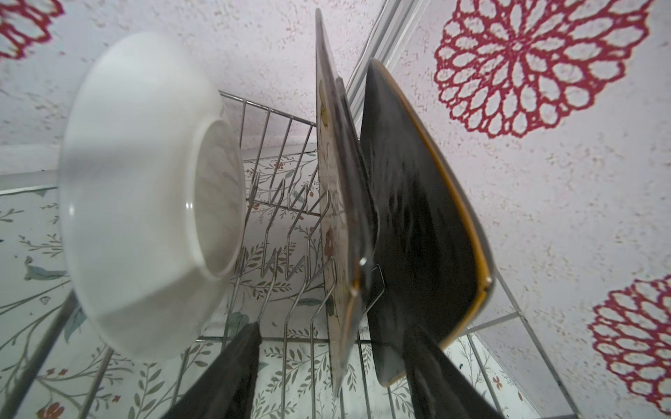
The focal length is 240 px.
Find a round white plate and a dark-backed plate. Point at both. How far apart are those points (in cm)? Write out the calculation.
Round white plate: pixel (152, 179), depth ~ 10.7 cm
Dark-backed plate: pixel (434, 259), depth ~ 11.0 cm
Difference across the image ~ 13.4 cm
Depth difference = 11.0 - 10.7 = 0.3 cm
Total distance = sqrt(difference across the image**2 + depth difference**2) = sqrt(13.4**2 + 0.3**2) = 13.4 cm
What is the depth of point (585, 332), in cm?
31.0
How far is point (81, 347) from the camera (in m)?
0.175
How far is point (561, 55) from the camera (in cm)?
27.2
